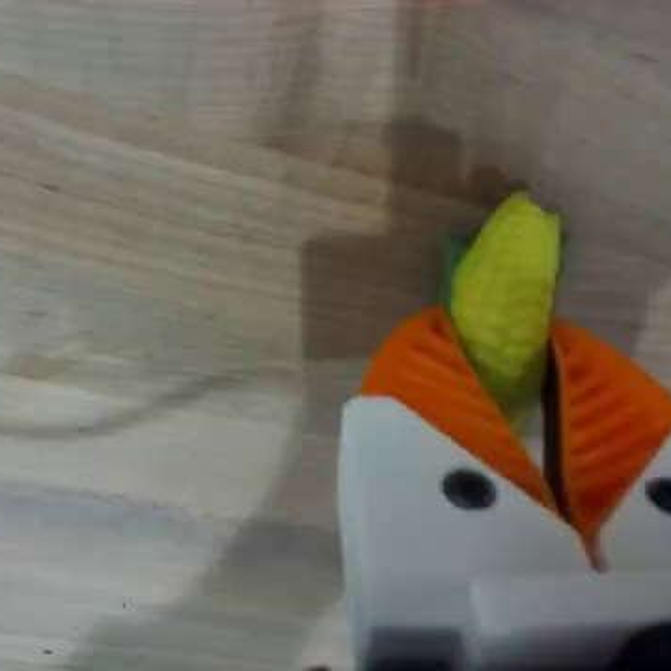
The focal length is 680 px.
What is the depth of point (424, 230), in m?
0.190
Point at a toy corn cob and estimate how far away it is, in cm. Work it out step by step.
Location: (509, 287)
Edges: (450, 299), (551, 316)
Size in the image = sqrt((551 - 450)**2 + (316 - 299)**2) = 102 px
Physical size ~ 2.6 cm
Depth = focal length * physical size / size in the image = 680 * 2.6 / 102 = 17.3 cm
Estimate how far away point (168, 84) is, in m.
0.169
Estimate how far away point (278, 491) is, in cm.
22.8
